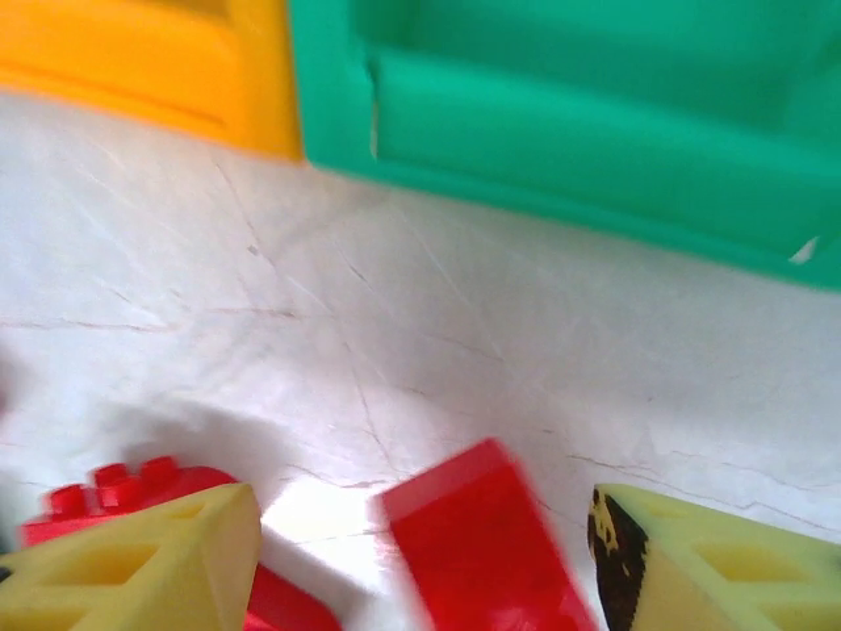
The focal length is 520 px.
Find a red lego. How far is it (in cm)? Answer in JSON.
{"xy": [465, 525], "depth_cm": 9.3}
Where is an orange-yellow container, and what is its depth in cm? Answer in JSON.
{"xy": [197, 66], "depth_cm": 10.1}
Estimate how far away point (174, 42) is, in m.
0.099
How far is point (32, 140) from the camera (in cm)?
15.3
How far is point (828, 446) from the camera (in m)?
0.136
